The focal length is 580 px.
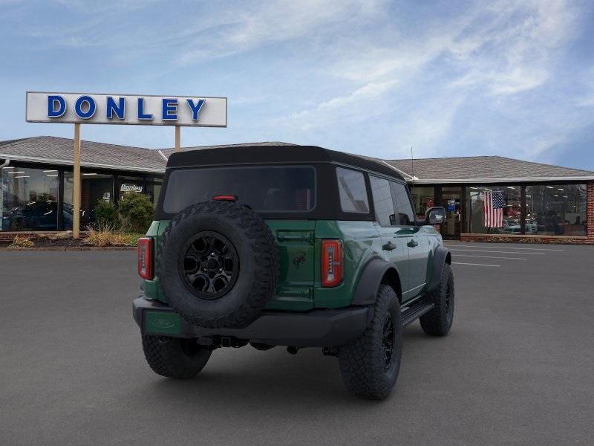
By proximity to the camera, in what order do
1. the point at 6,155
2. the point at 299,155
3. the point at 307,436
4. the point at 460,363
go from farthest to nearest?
the point at 6,155 > the point at 460,363 > the point at 299,155 > the point at 307,436

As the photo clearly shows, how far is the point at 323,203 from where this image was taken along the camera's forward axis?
14.3 feet

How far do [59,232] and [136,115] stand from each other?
607cm

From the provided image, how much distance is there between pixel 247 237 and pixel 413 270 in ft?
8.43

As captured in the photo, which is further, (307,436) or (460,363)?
(460,363)

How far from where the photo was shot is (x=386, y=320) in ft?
15.5

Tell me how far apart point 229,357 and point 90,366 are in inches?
53.6

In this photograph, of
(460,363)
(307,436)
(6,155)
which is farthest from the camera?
(6,155)

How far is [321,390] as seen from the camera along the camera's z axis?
493 cm

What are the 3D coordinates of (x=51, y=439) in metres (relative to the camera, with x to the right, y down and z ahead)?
(-1.61, 1.42, 3.83)

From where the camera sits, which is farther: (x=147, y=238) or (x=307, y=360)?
(x=307, y=360)

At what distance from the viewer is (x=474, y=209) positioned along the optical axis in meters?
31.2

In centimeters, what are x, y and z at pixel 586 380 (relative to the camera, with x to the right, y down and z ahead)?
(257, 140, 518)

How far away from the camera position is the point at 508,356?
607 centimetres

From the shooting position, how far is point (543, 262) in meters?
17.8

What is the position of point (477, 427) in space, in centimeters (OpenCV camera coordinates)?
(125, 141, 403)

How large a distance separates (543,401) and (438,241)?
3.02 m

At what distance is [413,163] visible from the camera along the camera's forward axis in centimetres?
3559

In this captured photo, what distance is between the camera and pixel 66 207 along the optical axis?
26.6 metres

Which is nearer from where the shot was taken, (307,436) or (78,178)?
(307,436)

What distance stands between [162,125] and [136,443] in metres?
22.7

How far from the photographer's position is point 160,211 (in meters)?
4.94

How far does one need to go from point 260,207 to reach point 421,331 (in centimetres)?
375
